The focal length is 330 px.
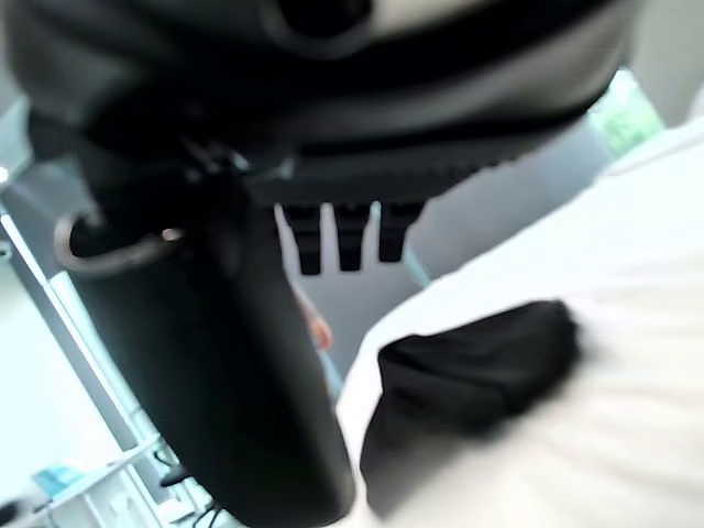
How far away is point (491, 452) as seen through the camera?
28.8 cm

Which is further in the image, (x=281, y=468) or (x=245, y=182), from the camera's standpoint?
(x=281, y=468)

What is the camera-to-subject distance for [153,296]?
71 mm

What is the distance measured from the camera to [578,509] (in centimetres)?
20.1

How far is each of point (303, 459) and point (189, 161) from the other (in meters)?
0.08

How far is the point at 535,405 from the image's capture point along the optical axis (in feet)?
1.02

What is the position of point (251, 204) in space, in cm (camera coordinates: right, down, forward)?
(-2.3, -1.6, 7.6)

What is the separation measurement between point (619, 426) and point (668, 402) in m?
0.04

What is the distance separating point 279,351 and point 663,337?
0.36 metres

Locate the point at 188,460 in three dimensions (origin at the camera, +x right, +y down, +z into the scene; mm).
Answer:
(-42, 48, 85)

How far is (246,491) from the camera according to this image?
9.0 cm

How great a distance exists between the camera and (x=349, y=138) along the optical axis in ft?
0.19

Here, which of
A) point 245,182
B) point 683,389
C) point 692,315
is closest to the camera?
point 245,182

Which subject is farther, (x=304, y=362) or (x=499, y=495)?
(x=499, y=495)

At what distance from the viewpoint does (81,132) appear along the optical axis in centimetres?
5.6

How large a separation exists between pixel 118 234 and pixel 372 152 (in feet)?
0.18

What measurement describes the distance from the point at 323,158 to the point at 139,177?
3.5 cm

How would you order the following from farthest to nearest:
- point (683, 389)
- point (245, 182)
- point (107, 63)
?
point (683, 389) > point (245, 182) > point (107, 63)

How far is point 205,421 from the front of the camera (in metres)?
0.08

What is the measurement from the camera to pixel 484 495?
251mm

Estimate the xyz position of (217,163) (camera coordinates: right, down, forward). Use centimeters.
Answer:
(-2.5, -2.1, 6.2)

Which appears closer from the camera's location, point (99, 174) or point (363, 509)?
point (99, 174)

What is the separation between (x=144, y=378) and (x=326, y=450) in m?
0.05
